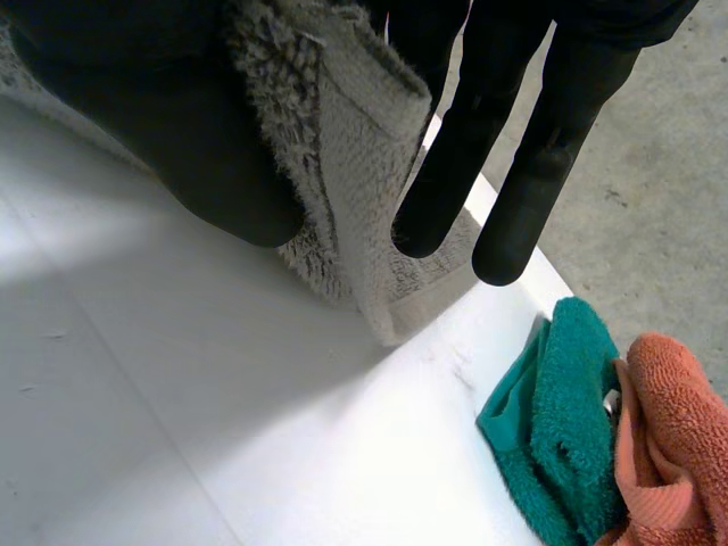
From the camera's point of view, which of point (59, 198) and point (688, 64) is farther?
point (688, 64)

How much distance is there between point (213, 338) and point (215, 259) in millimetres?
33

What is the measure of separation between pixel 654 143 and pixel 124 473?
1.925ft

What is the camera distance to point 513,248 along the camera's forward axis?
0.12 meters

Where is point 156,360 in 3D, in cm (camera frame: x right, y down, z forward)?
(-6.1, 2.7, 13.4)

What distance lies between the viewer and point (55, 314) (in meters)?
0.12

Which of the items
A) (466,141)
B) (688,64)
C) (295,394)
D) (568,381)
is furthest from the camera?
(688,64)

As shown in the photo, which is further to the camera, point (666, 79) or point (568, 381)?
point (666, 79)

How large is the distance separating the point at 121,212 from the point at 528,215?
133 mm

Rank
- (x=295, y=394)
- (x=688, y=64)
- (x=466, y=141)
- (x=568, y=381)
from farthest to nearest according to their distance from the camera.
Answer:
(x=688, y=64), (x=568, y=381), (x=295, y=394), (x=466, y=141)

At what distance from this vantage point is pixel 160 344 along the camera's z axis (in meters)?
0.14

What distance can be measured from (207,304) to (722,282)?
591 millimetres

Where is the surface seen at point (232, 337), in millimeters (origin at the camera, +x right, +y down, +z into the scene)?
(-44, 24, 156)

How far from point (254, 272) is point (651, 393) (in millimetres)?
210

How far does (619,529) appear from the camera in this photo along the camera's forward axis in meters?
0.19

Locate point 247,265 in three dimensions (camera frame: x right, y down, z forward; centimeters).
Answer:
(-4.4, -0.1, 17.7)

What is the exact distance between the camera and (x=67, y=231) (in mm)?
139

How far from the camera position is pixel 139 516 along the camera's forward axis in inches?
4.29

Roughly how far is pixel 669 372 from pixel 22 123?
1.022ft

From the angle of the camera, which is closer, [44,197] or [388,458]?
[44,197]

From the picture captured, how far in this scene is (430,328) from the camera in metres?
0.26

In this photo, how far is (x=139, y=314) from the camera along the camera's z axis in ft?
0.45

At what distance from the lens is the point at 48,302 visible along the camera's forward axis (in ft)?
0.41
